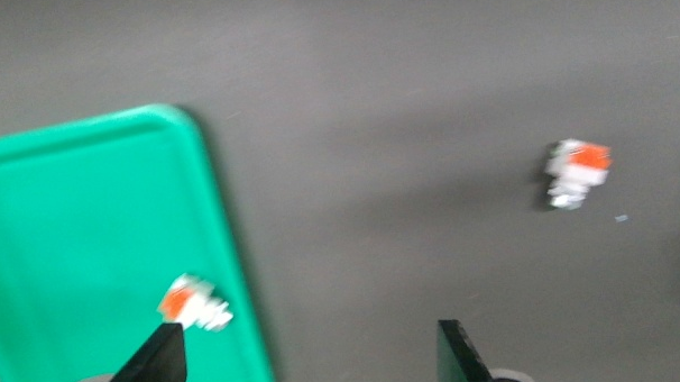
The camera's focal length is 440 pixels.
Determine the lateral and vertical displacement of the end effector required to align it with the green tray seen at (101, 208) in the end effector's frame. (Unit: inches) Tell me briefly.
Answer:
Correction is 8.7 in left and 0.7 in up.
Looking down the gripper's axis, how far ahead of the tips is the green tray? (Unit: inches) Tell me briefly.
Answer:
About 10.2 in, forward only.
